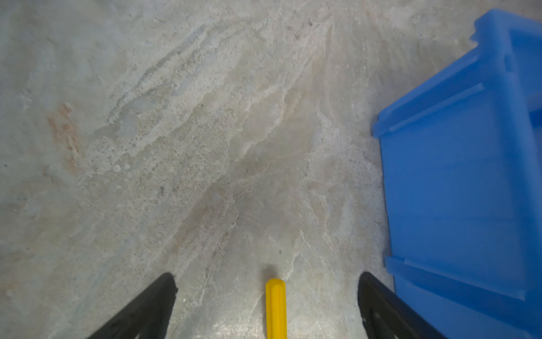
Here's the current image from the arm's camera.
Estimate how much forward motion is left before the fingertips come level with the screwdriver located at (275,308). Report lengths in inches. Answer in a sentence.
Along where the gripper points, the separation between its tips and the screwdriver located at (275,308) is 1.3 inches.
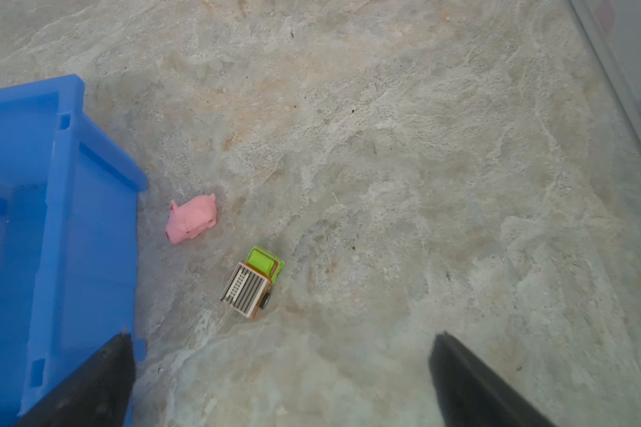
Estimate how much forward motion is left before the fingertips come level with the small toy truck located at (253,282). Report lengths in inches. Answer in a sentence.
Along where the gripper points, the separation between its tips and the small toy truck located at (253,282) is 4.4 inches.
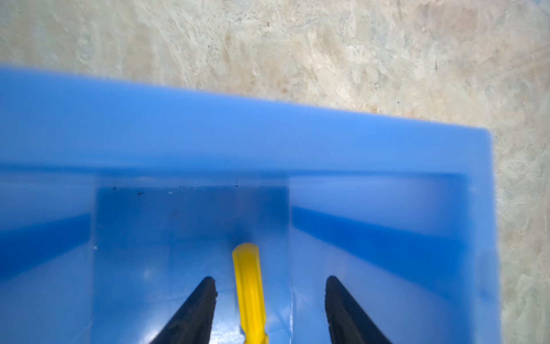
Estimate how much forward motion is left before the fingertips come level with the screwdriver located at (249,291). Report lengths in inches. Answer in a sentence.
Along where the gripper points, the separation between its tips and the screwdriver located at (249,291) is 0.6 inches.
